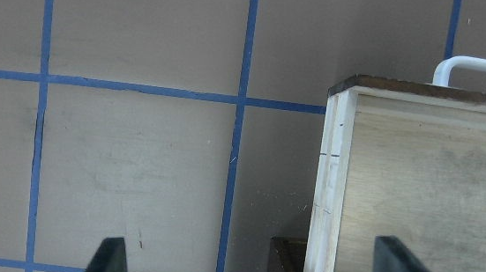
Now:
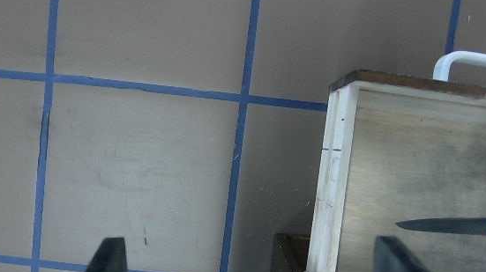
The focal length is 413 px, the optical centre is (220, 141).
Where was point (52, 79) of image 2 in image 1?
[46, 80]
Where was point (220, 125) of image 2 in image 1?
[216, 127]
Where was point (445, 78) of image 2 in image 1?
[445, 84]
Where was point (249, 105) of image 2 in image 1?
[246, 107]
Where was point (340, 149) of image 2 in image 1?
[338, 154]
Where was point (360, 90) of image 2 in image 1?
[359, 95]
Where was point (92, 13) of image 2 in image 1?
[87, 13]
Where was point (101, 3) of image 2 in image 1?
[97, 2]
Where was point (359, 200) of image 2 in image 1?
[357, 206]
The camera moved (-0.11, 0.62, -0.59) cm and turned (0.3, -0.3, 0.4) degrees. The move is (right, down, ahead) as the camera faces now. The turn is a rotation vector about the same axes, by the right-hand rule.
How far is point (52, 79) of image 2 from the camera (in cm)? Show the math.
Same point in image 1: (46, 80)
Lens distortion: small
Corrected for the turn = (46, 80) rotated by (-0.3, 0.3, -0.4) degrees = (48, 84)
Shift in y = 84 - 79 = 5 px, too small to triangulate
Depth by eye: about 50.5 cm
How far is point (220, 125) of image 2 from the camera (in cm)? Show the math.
Same point in image 1: (216, 127)
Lens distortion: small
Corrected for the turn = (216, 127) rotated by (-0.3, 0.3, -0.4) degrees = (218, 129)
Shift in y = 129 - 125 = 4 px, too small to triangulate
Depth by eye: about 50.9 cm
